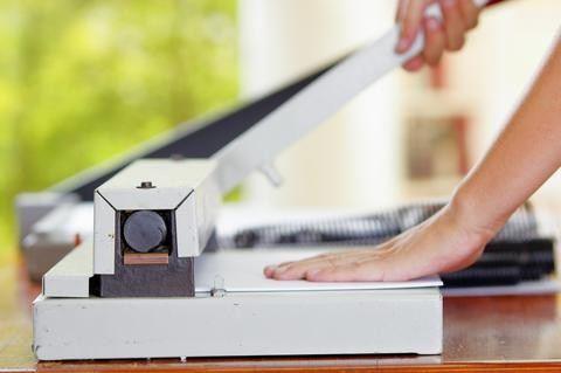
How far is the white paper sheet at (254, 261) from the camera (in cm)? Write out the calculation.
Endpoints: (194, 280), (438, 277)
Physical span ≈ 19.7 cm
Span in the image = sqrt((438 - 194)^2 + (280 - 277)^2) = 244 px
Focal length ≈ 1840 px
Distance from the camera = focal length * physical span / span in the image = 1840 * 19.7 / 244 = 148.6 cm
